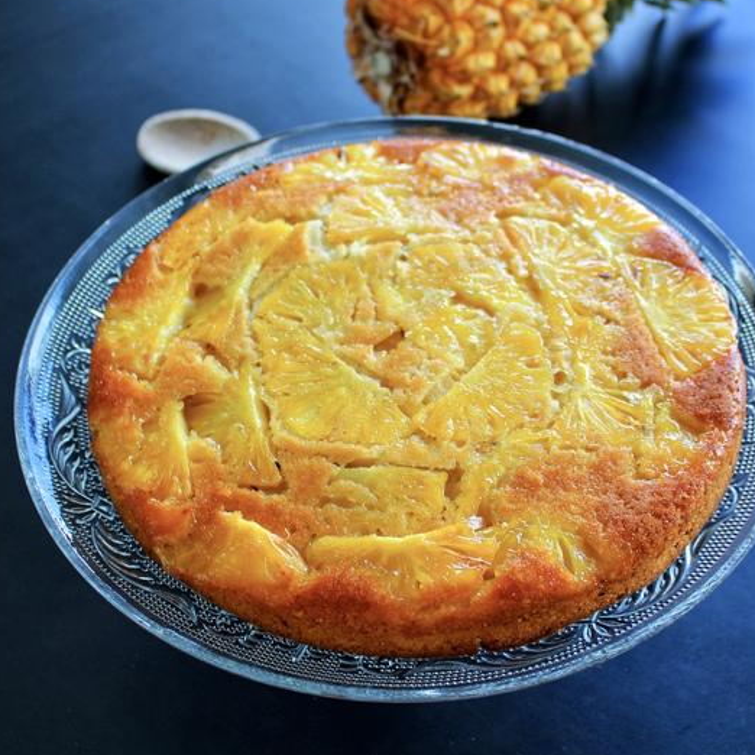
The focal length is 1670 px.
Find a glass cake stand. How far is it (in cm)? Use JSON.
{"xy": [327, 667], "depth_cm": 56.6}
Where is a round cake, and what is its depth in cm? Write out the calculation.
Position in the image: (418, 399)
Opposite edges: (88, 399), (742, 394)
Apparent size = sqrt((742 - 88)^2 + (399 - 394)^2) = 654 px
Real size: about 24.4 cm
Distance = focal length * real size / apparent size = 1670 * 24.4 / 654 = 62.3 cm
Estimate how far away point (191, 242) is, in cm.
67.9
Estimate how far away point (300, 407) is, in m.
0.619
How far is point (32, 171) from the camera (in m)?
0.825
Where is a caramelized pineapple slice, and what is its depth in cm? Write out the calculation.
Position in the image: (414, 556)
Opposite edges: (305, 556), (493, 556)
Apparent size = 493 - 305 = 188 px
Real size: about 6.5 cm
Distance = focal length * real size / apparent size = 1670 * 6.5 / 188 = 57.7 cm
